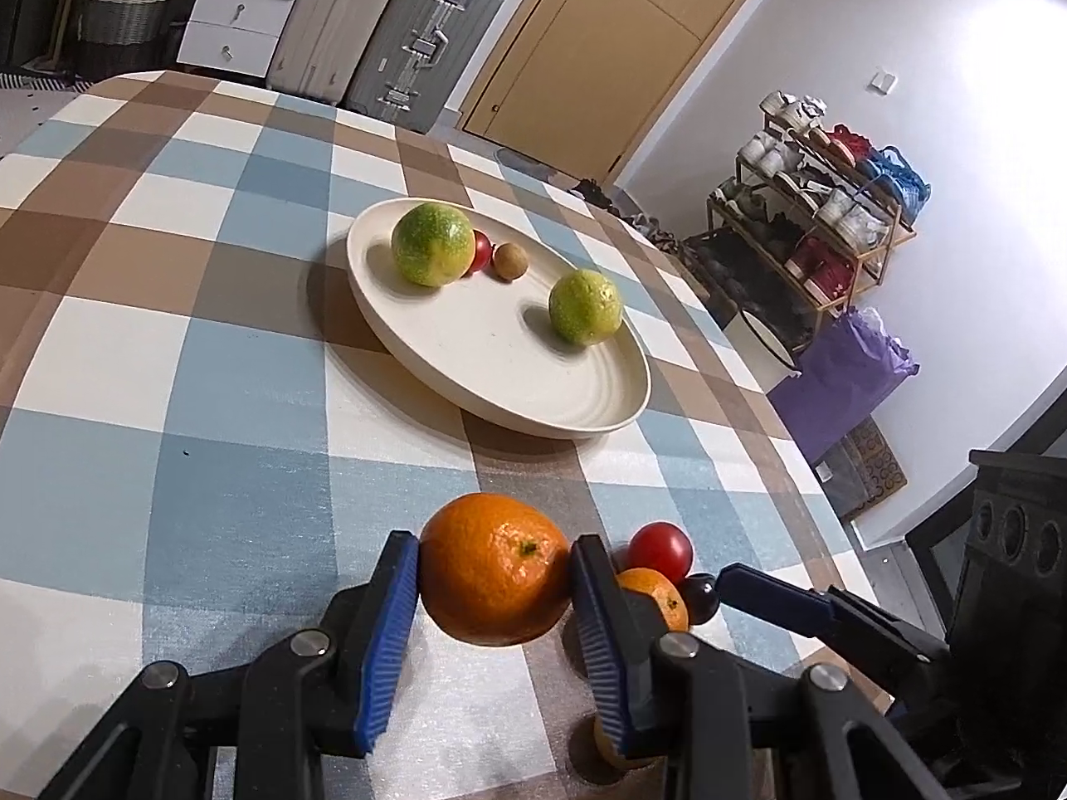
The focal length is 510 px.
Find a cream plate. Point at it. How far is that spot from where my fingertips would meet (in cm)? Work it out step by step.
Where the fingertips would meet: pixel (493, 547), depth: about 13.1 cm
Cream plate: pixel (478, 338), depth: about 28.7 cm
Forward = object depth - fingertip depth = 28.7 - 13.1 = 15.6 cm
Right of the fingertips: about -0.9 cm
Down from the fingertips: about -7.8 cm
Straight-line distance = sqrt(forward^2 + right^2 + down^2) = sqrt(15.6^2 + (-0.9)^2 + (-7.8)^2) = 17.5 cm
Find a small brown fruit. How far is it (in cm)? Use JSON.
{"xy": [510, 260], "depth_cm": 33.9}
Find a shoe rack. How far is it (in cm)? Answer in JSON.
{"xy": [870, 263], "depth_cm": 132.1}
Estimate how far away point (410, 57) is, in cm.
146.9
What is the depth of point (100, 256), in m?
0.19
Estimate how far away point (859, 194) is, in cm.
124.5
